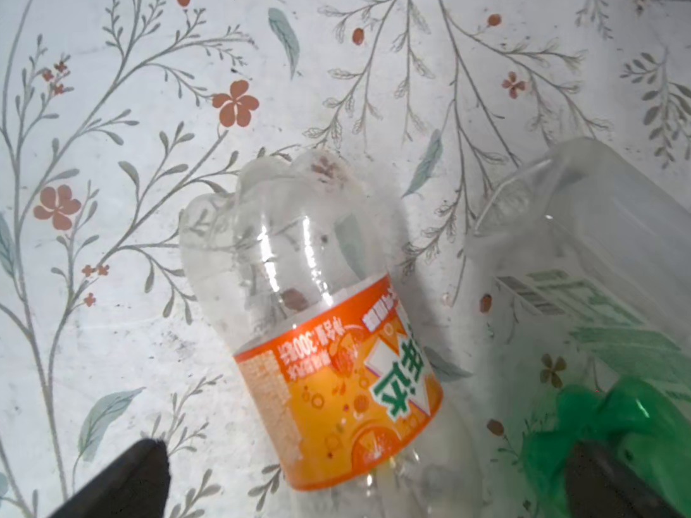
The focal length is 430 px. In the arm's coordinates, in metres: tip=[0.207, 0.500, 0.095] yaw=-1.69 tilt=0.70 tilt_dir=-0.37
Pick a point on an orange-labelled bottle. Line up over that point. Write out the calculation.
Orange-labelled bottle: at (336, 377)
Spot straight below the gripper: (348, 437)
Error right in the image ≈ -0.003 m
Error up in the image ≈ 0.015 m
Image right, in the arm's axes = (cos(yaw), sin(yaw)) = (cos(-1.69), sin(-1.69)) = (-0.119, -0.993)
Image up, in the arm's axes = (-sin(yaw), cos(yaw)) = (0.993, -0.119)
Move = error right × image right + error up × image up = -0.003 × (-0.119, -0.993) + 0.015 × (0.993, -0.119) = (0.015, 0.001) m
Goal = tip + move = (0.207, 0.500) + (0.015, 0.001) = (0.222, 0.501) m
Distance to move = √(0.015² + 0.001²) = 0.015 m
Already lined up (within 0.02 m)? 0.015 < 0.02, so yes
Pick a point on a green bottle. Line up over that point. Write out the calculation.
Green bottle: at (633, 427)
Spot straight below the gripper: (348, 437)
Error right in the image ≈ 0.104 m
Error up in the image ≈ -0.007 m, ignoring height (the point only appears above the landing spot because of the viewpoint)
Image right, in the arm's axes = (cos(yaw), sin(yaw)) = (cos(-1.69), sin(-1.69)) = (-0.119, -0.993)
Image up, in the arm's axes = (-sin(yaw), cos(yaw)) = (0.993, -0.119)
Move = error right × image right + error up × image up = 0.104 × (-0.119, -0.993) + (-0.007) × (0.993, -0.119) = (-0.019, -0.102) m
Goal = tip + move = (0.207, 0.500) + (-0.019, -0.102) = (0.188, 0.398) m
Distance to move = √((-0.019)² + (-0.102)²) = 0.104 m
Already lined up (within 0.02 m)? 0.104 ≥ 0.02, so no
